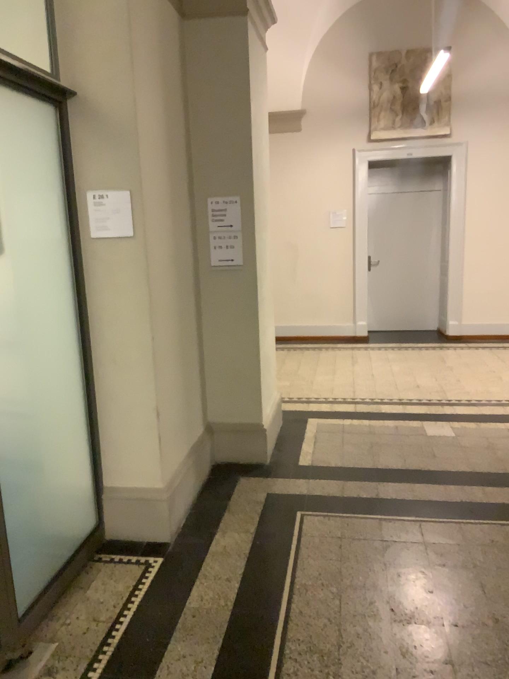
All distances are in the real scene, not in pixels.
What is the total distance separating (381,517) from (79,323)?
186cm

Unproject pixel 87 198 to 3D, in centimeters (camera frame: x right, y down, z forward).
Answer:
(-77, -62, 264)

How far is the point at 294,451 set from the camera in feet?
12.9

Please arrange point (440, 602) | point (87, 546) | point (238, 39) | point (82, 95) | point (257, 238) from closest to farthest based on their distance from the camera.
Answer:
point (440, 602)
point (82, 95)
point (87, 546)
point (238, 39)
point (257, 238)

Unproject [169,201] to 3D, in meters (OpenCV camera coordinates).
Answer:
(-0.46, -0.72, 3.12)

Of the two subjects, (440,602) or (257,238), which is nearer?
(440,602)

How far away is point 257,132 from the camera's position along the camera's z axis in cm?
368

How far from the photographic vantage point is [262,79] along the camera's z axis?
3820 millimetres

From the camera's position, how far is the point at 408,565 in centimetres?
259

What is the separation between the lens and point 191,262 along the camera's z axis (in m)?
3.45

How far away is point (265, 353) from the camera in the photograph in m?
3.80

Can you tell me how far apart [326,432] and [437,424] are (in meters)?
0.87

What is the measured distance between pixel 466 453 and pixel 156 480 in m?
2.11

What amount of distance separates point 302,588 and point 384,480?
117cm

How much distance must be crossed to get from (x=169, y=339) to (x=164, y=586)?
46.9 inches

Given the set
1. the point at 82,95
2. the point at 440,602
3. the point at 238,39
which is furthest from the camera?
the point at 238,39

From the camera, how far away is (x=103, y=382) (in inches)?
111

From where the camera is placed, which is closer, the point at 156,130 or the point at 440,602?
the point at 440,602

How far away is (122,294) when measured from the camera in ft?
8.94

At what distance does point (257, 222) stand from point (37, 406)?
1.99 m

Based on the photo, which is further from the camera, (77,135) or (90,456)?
(90,456)

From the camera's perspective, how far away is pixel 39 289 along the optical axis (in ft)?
7.80

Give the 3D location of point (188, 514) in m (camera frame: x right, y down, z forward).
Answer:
(-0.36, 1.00, 3.11)
